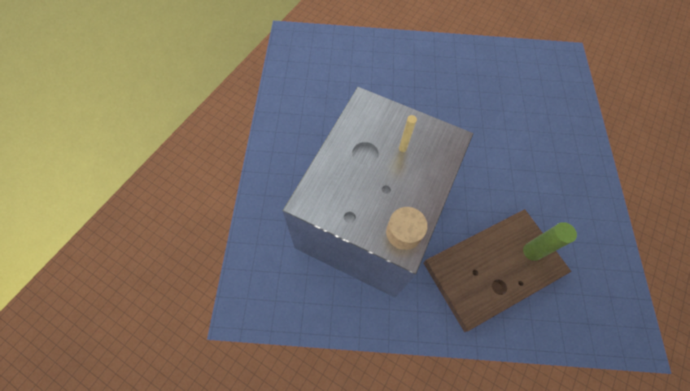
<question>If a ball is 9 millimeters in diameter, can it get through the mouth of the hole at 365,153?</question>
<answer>yes</answer>
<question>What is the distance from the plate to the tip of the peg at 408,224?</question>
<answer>approx. 14 millimeters</answer>
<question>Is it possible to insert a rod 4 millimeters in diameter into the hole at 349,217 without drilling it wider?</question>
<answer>yes</answer>
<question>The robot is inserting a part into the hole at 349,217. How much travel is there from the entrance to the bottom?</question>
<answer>approx. 5 millimeters</answer>
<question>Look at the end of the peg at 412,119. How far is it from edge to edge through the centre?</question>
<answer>approx. 6 millimeters</answer>
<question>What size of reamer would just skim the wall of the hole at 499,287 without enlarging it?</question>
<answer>approx. 12 millimeters</answer>
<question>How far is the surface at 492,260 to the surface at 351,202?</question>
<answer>approx. 134 millimeters</answer>
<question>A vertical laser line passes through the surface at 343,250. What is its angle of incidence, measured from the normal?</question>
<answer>approx. 90 deg</answer>
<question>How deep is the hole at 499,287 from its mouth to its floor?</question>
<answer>approx. 8 millimeters</answer>
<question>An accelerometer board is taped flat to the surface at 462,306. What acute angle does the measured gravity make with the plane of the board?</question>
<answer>approx. 90 deg</answer>
